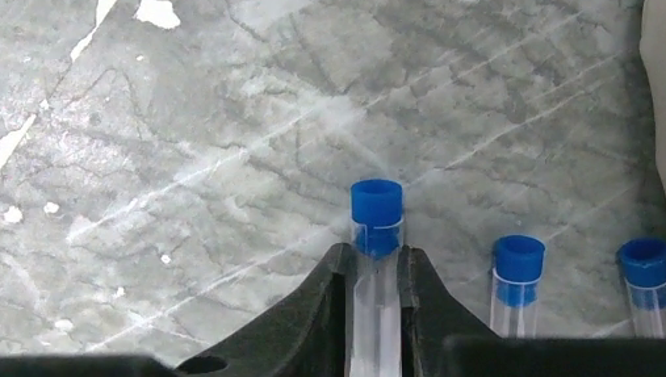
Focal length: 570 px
Please tell me whether the spot at pixel (326, 327) or the spot at pixel (582, 179) is farther from the camera. Format: JSON Answer: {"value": "spot at pixel (582, 179)"}
Relative to the camera, is the spot at pixel (507, 340) nearer than the spot at pixel (78, 118)? Format: JSON Answer: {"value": true}
The spot at pixel (518, 130) — depth? Give it in cm. Format: JSON Answer: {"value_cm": 14.4}
Depth to the spot at pixel (317, 351), please. Give it in cm. Format: JSON Answer: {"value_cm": 8.9}
how far the spot at pixel (507, 340) from the spot at pixel (266, 234)
Give it in cm. Format: JSON Answer: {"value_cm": 11.9}
